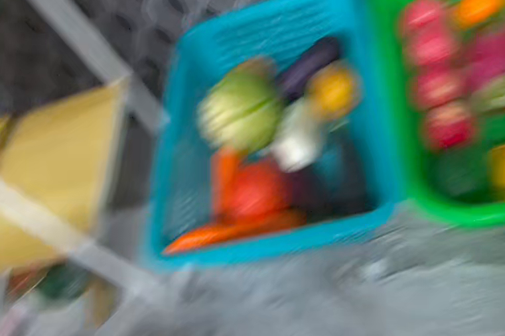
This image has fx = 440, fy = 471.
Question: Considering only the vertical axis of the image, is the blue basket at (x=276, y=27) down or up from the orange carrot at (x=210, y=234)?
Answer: up

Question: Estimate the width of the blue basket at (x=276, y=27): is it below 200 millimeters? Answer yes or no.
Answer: no

